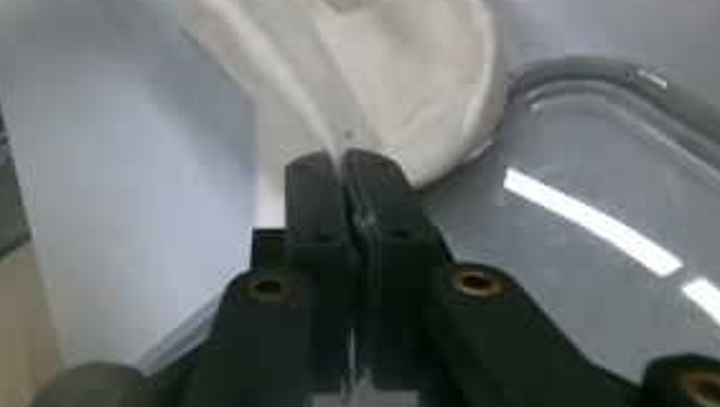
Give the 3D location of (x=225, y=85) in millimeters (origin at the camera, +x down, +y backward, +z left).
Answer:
(-45, -205, 52)

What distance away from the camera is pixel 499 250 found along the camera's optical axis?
0.493ft

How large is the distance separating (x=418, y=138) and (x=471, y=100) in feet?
0.06

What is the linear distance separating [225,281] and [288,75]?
0.07 meters

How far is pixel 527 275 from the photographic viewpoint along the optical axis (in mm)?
146

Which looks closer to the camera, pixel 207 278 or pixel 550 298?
pixel 550 298

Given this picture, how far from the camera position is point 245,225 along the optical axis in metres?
0.18

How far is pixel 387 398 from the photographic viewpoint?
0.14 metres

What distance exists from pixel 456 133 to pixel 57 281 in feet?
0.49

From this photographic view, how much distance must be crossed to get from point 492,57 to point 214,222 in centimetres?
9.9

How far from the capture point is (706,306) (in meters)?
0.13

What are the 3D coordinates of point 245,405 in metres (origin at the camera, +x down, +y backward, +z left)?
(0.019, -0.052, 0.011)

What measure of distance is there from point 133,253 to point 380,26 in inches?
4.48

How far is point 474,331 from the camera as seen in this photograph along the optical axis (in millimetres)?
65

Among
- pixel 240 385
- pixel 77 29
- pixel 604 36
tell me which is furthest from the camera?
pixel 77 29

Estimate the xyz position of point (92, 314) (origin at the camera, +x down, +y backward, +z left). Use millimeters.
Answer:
(38, -180, 90)

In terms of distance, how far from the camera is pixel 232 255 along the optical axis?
173mm

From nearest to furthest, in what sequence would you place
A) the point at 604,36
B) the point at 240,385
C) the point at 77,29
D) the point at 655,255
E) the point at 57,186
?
the point at 240,385, the point at 655,255, the point at 604,36, the point at 57,186, the point at 77,29

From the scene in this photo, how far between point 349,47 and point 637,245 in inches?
3.94

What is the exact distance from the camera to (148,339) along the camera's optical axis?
16.9cm

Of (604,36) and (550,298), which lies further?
(604,36)

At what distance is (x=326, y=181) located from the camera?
0.10m

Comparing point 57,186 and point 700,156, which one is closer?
point 700,156
